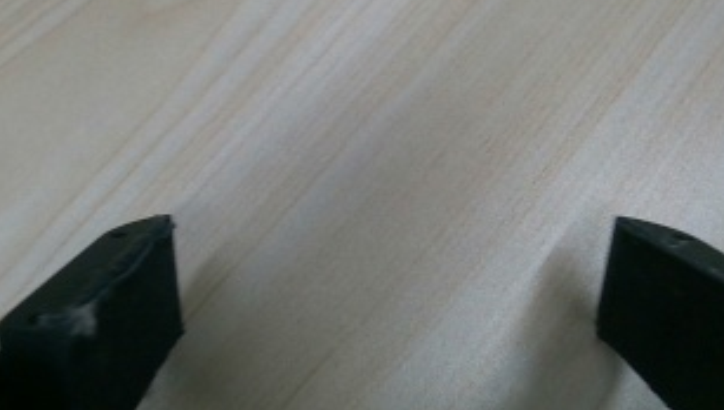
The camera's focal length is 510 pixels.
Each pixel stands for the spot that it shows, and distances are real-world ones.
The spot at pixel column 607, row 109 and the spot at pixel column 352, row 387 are 82mm apart.
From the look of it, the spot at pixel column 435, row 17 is 123mm from the camera.
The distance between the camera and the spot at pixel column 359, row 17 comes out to 122mm.
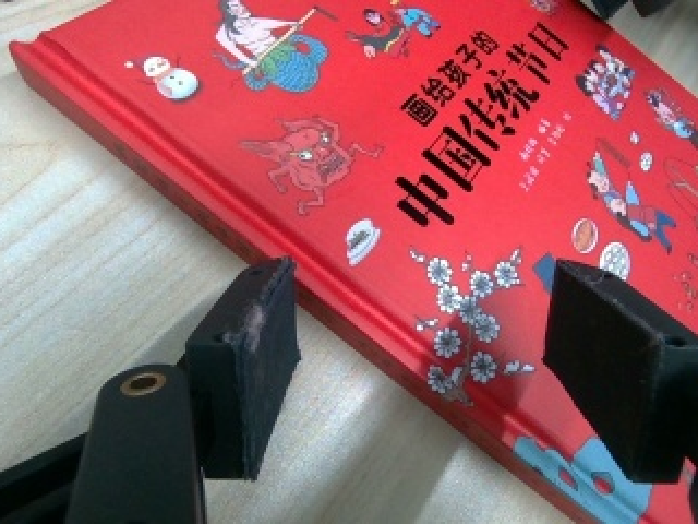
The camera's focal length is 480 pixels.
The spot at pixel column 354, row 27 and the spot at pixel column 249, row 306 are 93mm apart.
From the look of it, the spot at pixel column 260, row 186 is 98mm from the camera.
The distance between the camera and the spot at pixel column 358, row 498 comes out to 100mm.
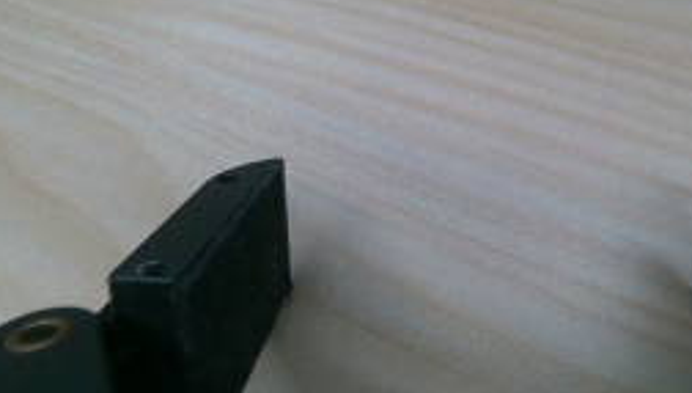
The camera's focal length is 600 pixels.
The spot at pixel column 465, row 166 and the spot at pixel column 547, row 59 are 33mm apart.
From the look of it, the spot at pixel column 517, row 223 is 108mm from the camera.
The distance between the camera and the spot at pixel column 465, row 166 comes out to 114mm.
